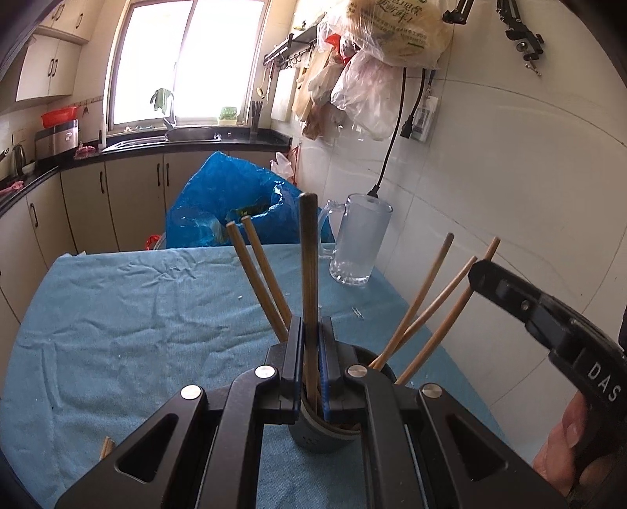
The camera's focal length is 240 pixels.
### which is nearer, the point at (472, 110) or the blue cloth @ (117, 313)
the blue cloth @ (117, 313)

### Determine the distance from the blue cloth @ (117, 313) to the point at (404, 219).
about 0.615 m

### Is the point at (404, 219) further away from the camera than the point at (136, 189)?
no

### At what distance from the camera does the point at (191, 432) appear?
about 0.049 m

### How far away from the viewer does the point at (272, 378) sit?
about 0.075 m

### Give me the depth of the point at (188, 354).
about 0.251 m

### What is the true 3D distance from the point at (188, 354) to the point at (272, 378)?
about 0.235 m

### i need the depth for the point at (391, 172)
about 0.574 m

